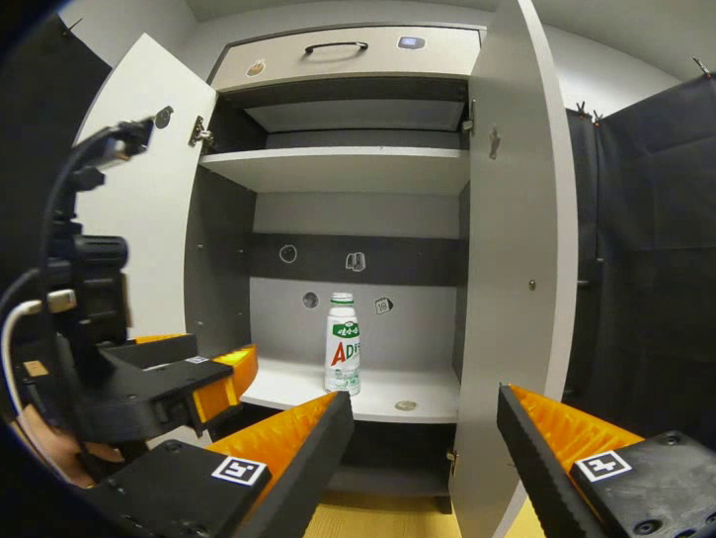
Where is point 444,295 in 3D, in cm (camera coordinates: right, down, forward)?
(20.1, 7.1, 71.6)

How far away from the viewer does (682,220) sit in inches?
21.68

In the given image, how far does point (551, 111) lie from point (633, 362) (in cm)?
107.0

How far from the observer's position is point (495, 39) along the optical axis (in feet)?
0.814

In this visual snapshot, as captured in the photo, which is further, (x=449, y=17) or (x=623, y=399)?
(x=449, y=17)

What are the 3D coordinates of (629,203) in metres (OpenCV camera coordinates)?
(0.923, -0.250, 0.773)

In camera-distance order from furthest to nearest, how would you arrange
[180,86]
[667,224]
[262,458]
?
[667,224], [180,86], [262,458]

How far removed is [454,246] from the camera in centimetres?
71.0

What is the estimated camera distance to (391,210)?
28.58 inches

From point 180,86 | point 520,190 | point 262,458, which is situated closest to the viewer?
point 262,458

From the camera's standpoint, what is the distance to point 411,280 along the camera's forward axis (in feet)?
2.378

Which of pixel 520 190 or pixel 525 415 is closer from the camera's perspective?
pixel 525 415

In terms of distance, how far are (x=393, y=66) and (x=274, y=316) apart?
662 millimetres

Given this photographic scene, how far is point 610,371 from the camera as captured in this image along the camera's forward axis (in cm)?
80.7

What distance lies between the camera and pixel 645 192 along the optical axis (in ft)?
2.290

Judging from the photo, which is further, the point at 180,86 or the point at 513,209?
the point at 180,86

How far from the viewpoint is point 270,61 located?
1.475 ft

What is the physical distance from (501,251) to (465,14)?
1.886 metres

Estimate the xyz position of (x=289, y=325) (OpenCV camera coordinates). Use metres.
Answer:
(-0.170, 0.157, 0.758)

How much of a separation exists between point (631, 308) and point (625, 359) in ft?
0.685

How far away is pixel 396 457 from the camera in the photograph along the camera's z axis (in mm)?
575

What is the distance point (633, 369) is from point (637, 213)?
615mm

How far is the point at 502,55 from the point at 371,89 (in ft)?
0.957
